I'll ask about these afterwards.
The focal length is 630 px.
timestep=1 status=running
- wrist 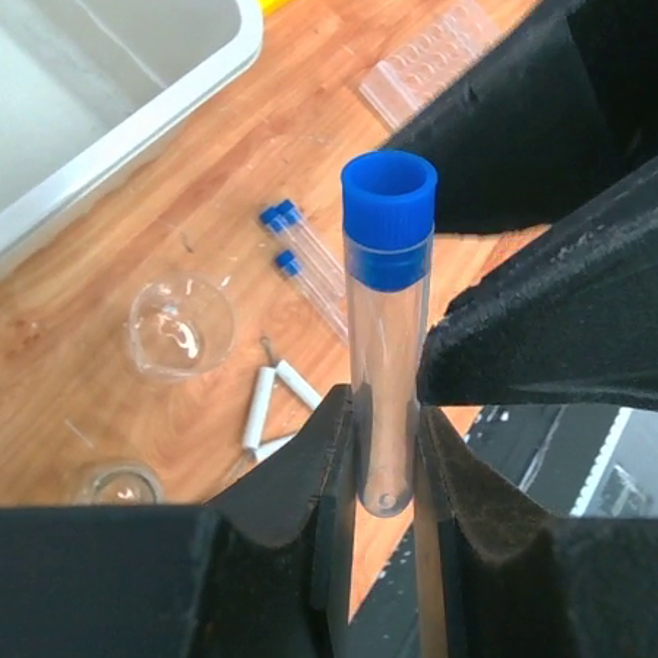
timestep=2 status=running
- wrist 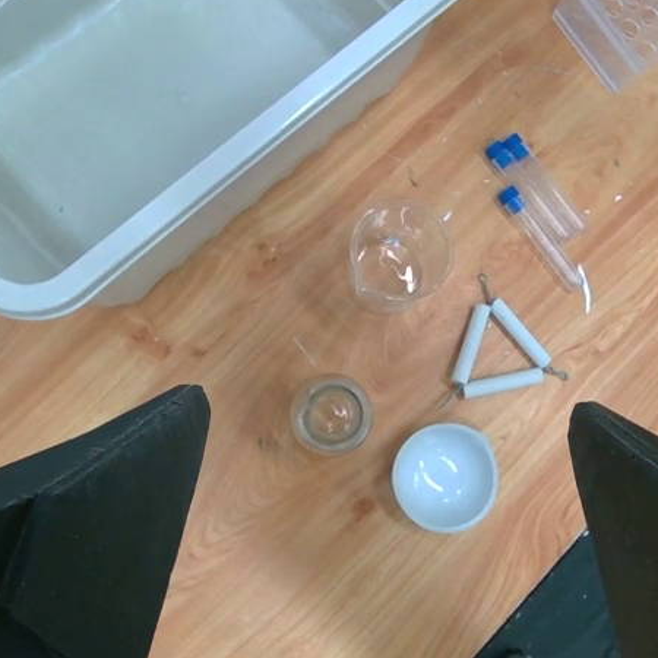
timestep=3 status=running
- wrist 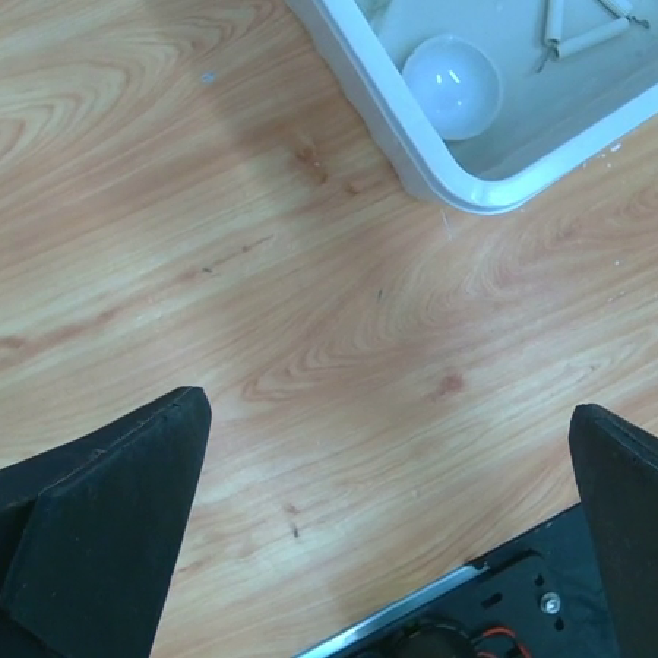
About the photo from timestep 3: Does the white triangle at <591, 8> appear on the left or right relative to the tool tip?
Right

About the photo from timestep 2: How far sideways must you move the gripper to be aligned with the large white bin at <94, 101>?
Left: 19 cm

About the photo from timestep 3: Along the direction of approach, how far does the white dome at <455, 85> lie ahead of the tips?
Around 29 cm

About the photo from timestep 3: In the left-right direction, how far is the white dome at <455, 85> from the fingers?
Right: 4 cm

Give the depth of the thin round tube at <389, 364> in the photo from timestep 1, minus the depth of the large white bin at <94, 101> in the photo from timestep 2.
-30 cm

